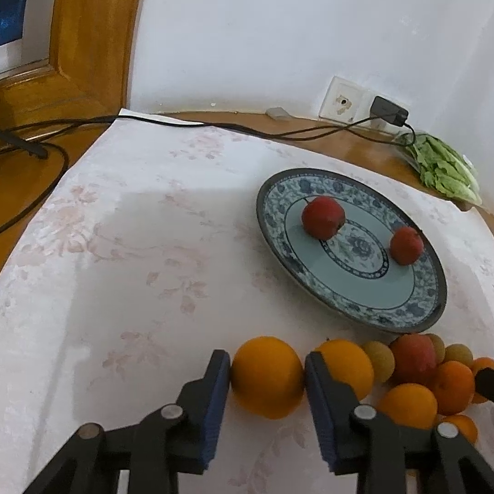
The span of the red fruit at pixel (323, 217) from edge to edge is 29 mm.
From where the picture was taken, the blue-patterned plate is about 199 mm away.
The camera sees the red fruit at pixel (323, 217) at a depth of 192 mm.
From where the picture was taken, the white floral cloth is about 157 mm away.
